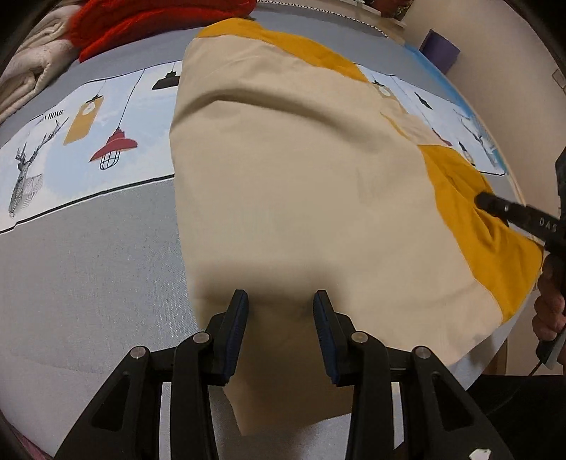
- Camera-to-surface at (183, 101) range?
A: 7.8 centimeters
B: 14.6 centimeters
- B
- Camera-to-surface at (130, 331) range?
A: 6.0 centimeters
B: 3.9 centimeters
C: 14.6 centimeters
D: 9.4 centimeters
- C
- Camera-to-surface at (116, 169) range?
A: 9.1 centimeters
B: 18.6 centimeters
C: 4.5 centimeters
D: 38.0 centimeters
- B
- Camera-to-surface at (149, 262) range?
A: 16.9 centimeters
B: 32.5 centimeters
C: 120.5 centimeters
D: 62.6 centimeters
- A
